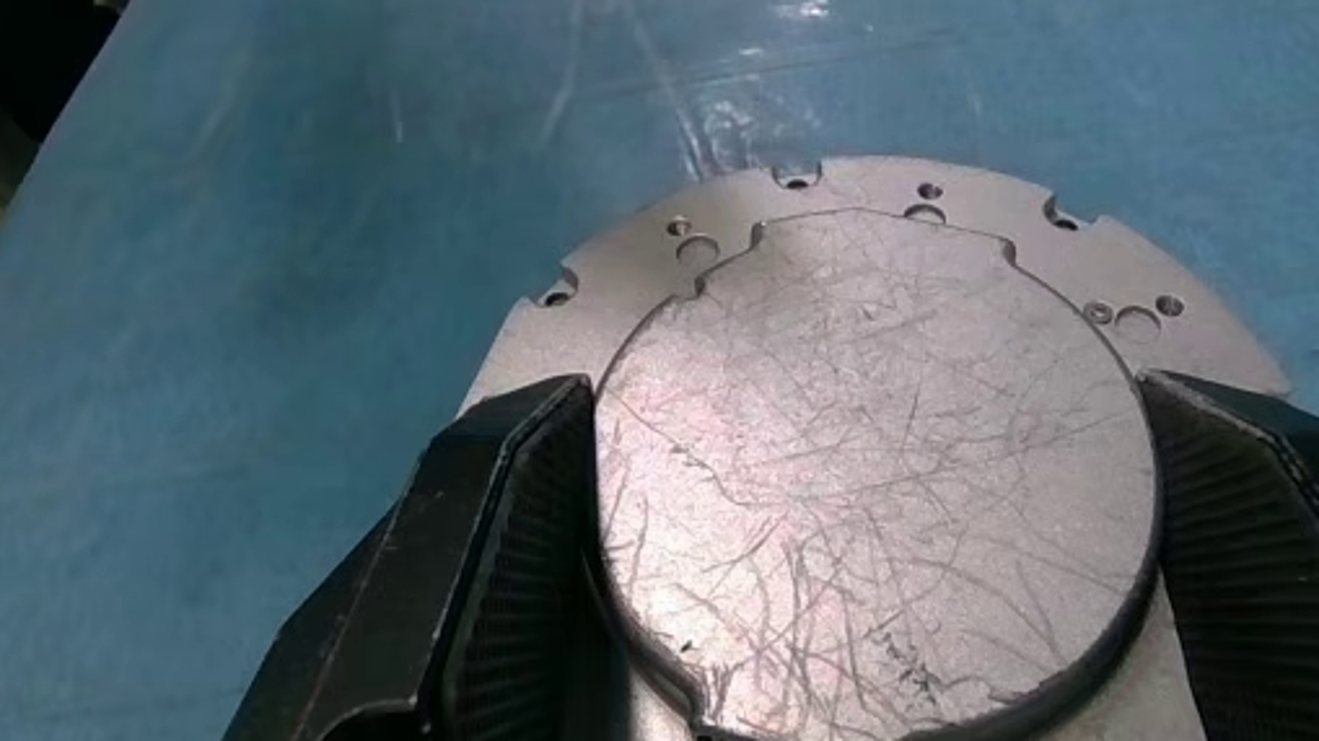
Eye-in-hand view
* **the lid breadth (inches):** 2.1
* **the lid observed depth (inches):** 3.6
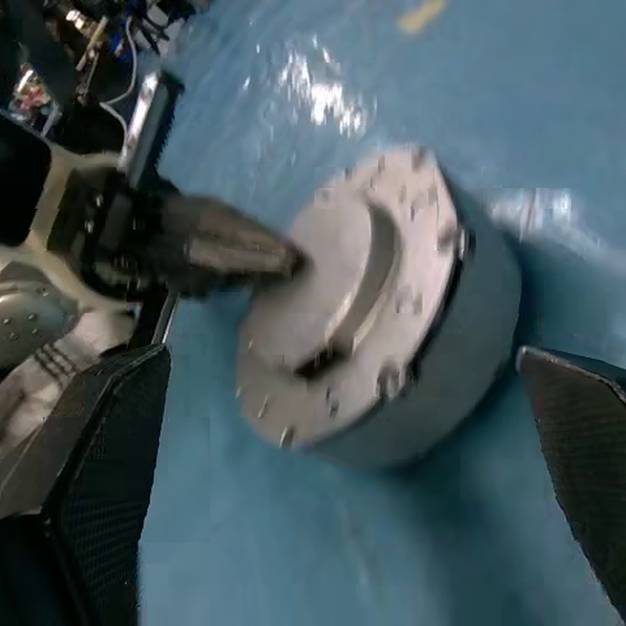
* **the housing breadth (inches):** 2.3
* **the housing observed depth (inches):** 4.8
